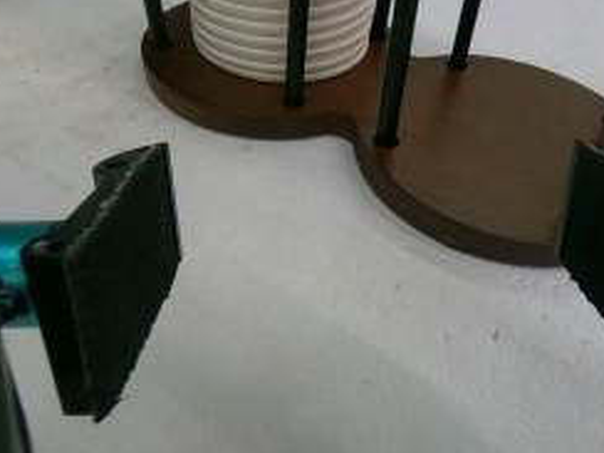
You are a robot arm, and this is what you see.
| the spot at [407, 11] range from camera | 144 mm. |
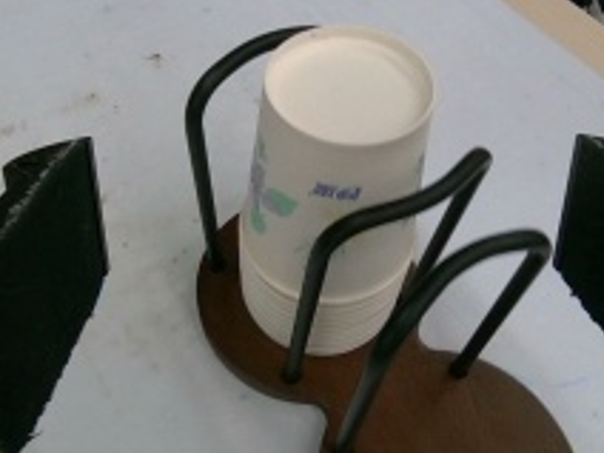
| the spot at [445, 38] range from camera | 422 mm. |
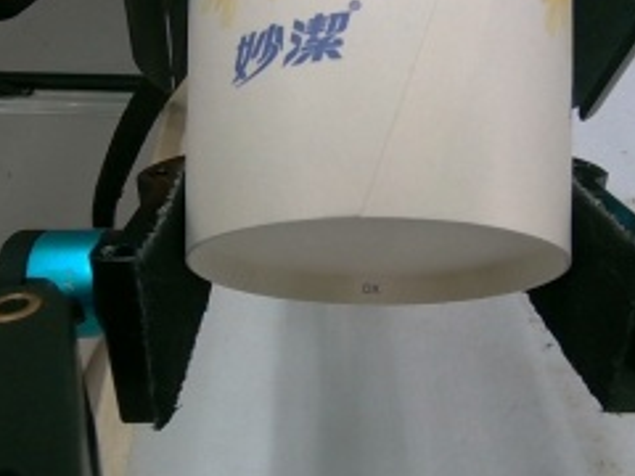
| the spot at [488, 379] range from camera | 197 mm. |
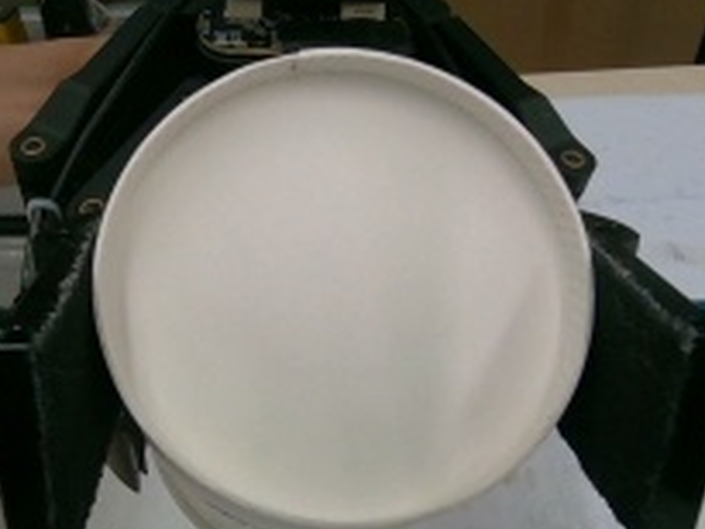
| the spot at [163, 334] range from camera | 88 mm. |
